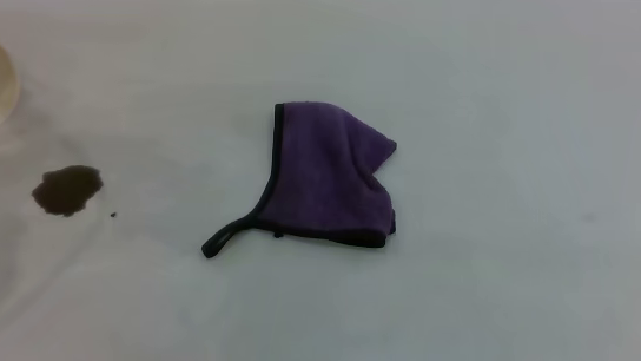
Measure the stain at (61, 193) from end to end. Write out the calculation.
Real span ≈ 5.2 cm
Endpoints: (36, 200), (101, 182)
Span in the image = √((101 − 36)² + (200 − 182)²) = 67 px
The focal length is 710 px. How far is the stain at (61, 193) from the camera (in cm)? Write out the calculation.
Depth = focal length × real span / span in the image = 710 × 5.2 / 67 = 55.1 cm
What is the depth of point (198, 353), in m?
0.509
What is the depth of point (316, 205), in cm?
57.0
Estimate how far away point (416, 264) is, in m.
0.547
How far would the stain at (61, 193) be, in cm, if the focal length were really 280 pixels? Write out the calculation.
Depth = focal length × real span / span in the image = 280 × 5.2 / 67 = 21.7 cm
